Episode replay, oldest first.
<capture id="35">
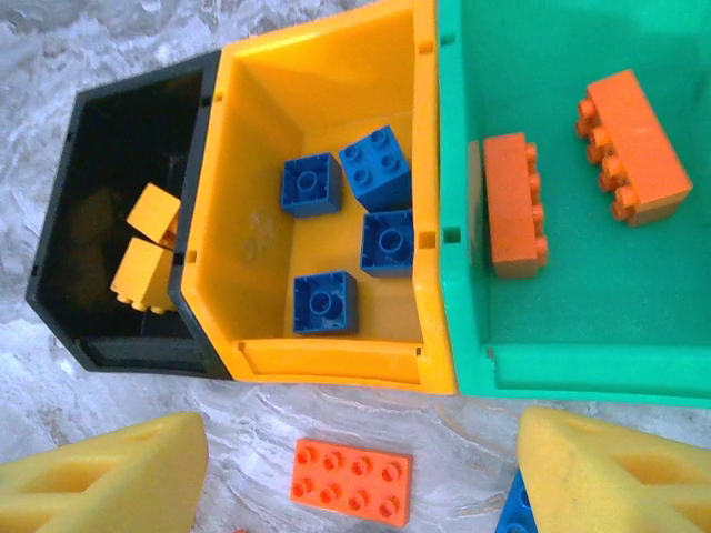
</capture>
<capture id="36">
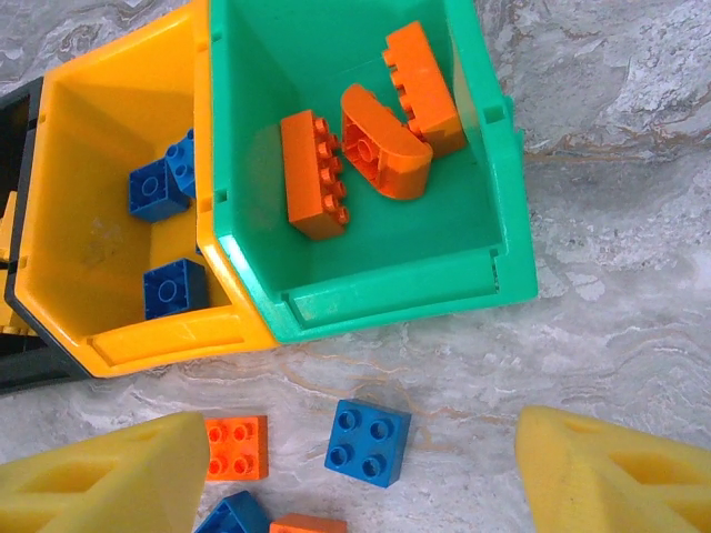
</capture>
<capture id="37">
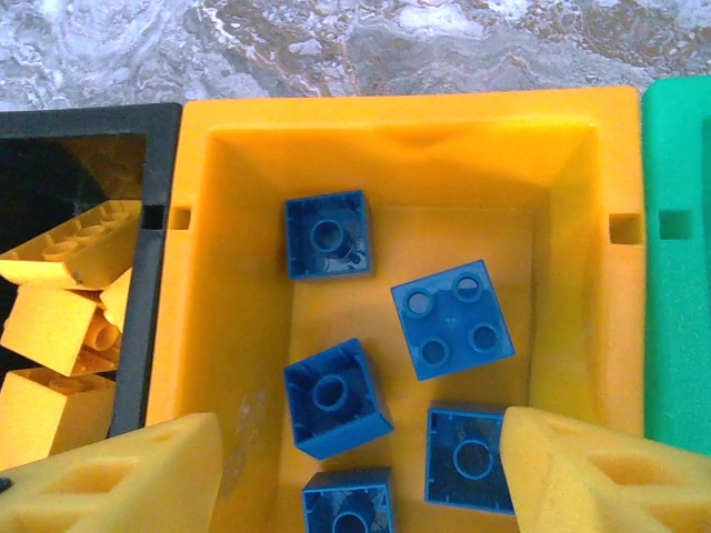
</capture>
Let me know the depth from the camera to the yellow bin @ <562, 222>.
around 13.0 cm
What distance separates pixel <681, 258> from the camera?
around 9.3 cm
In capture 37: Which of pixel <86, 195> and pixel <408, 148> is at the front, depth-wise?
pixel <408, 148>
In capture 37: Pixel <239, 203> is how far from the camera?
around 13.7 cm
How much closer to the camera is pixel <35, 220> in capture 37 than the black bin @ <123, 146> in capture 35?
10.8 cm
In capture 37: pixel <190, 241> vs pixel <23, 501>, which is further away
pixel <190, 241>
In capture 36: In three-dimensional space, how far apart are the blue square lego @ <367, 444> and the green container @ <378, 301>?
around 6.6 cm
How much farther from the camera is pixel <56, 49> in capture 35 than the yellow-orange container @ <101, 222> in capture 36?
20.9 cm
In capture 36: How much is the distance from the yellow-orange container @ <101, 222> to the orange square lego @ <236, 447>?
around 15.7 cm
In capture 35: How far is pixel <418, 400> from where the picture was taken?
around 22.7 cm
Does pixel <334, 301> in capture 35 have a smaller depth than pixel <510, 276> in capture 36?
no
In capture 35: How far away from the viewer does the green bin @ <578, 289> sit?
around 20.7 cm
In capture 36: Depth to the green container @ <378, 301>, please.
around 19.0 cm
